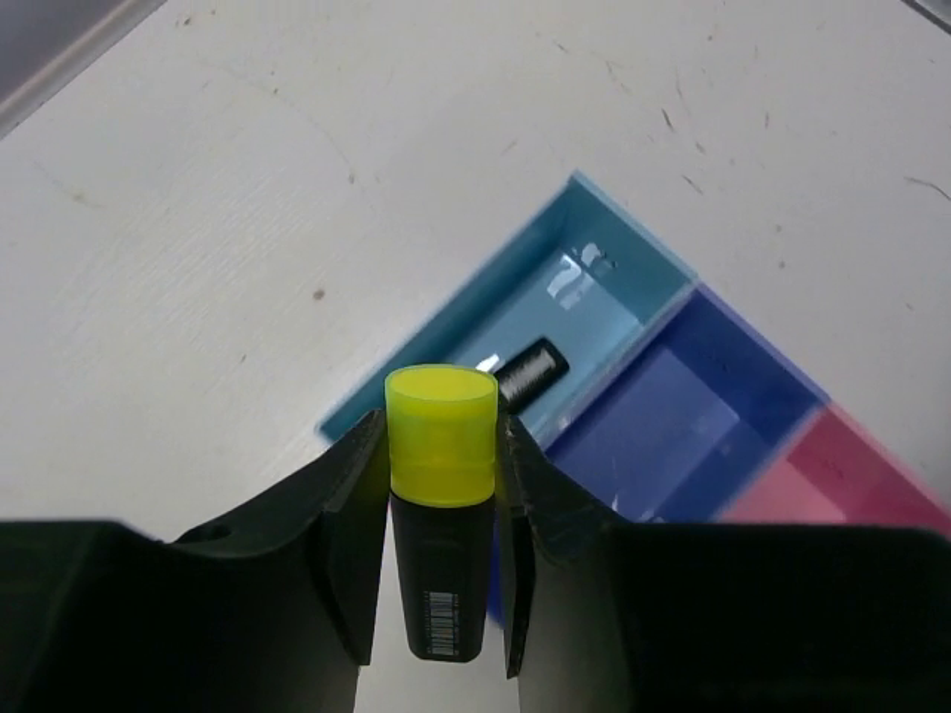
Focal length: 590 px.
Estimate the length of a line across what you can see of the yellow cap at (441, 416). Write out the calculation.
Actual size: about 3.4 cm
Edges: (441, 366), (441, 507)
Apparent size = 507 - 366 = 141 px
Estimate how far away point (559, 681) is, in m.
0.06
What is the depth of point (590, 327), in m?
0.33
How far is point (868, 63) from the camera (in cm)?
35.5
